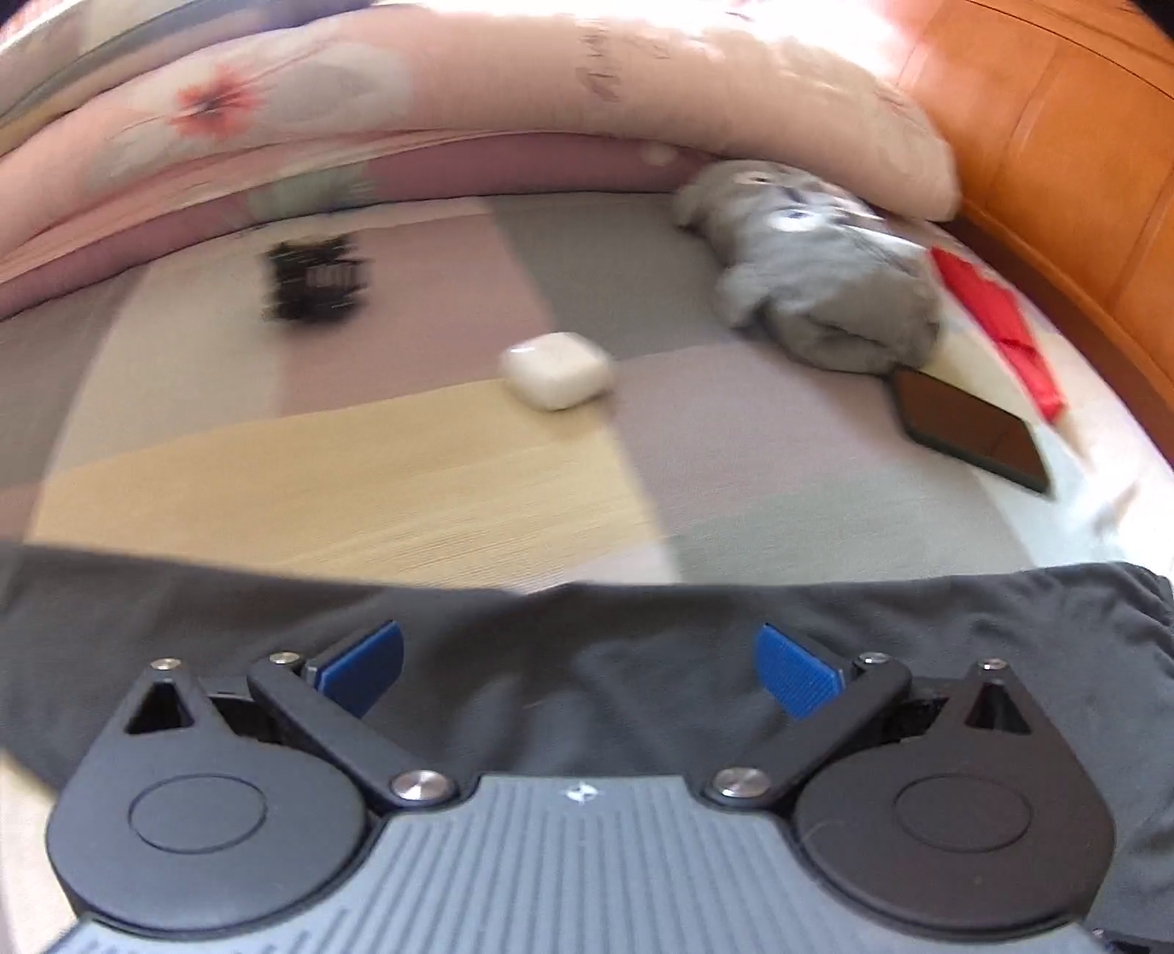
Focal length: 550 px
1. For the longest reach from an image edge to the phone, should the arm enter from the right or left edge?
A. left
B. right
A
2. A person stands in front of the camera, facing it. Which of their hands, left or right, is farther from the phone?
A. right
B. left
A
